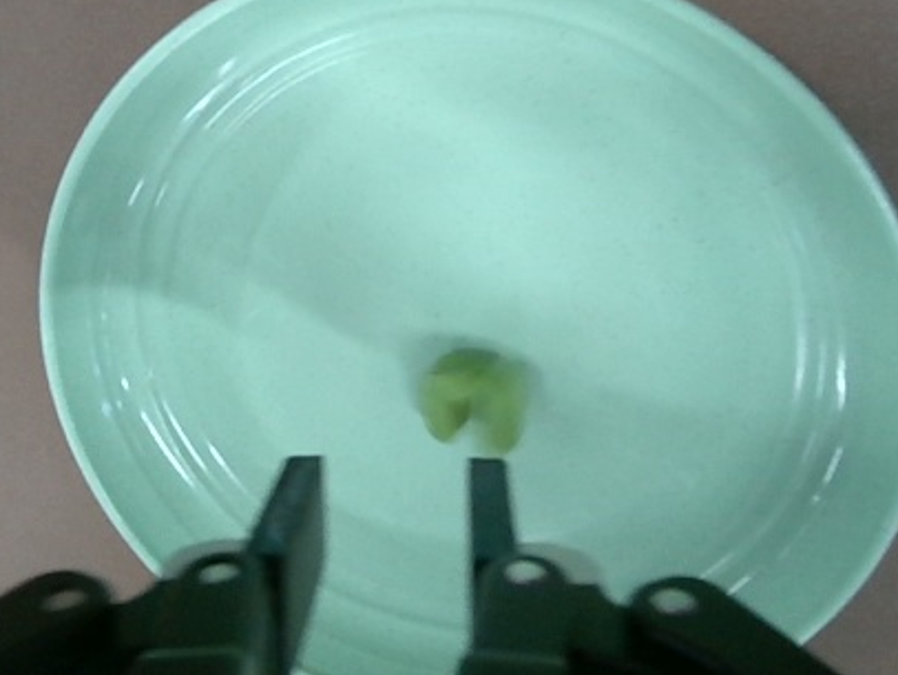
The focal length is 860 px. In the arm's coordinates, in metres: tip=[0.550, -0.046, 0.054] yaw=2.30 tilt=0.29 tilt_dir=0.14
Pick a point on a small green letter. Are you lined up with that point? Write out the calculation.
Small green letter: pixel (474, 395)
Going straight down, the gripper lands at: (431, 415)
Error right in the image ~ 0.009 m
Error up in the image ~ 0.008 m
Image right, in the arm's axes = (cos(yaw), sin(yaw)) = (cos(2.30), sin(2.30)) = (-0.666, 0.746)
Image up, in the arm's axes = (-sin(yaw), cos(yaw)) = (-0.746, -0.666)
Move = error right * image right + error up * image up = 0.009 * (-0.666, 0.746) + 0.008 * (-0.746, -0.666) = (-0.012, 0.001) m
Target = tip + move = (0.550, -0.046) + (-0.012, 0.001) = (0.538, -0.045) m
Length of the move = sqrt((-0.012)**2 + 0.001**2) = 0.012 m
Lined up (within 0.02 m)? 0.012 < 0.02, so yes
